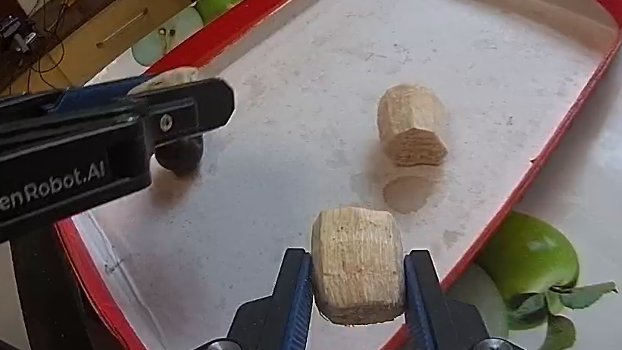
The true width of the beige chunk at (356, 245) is 2.3 centimeters.
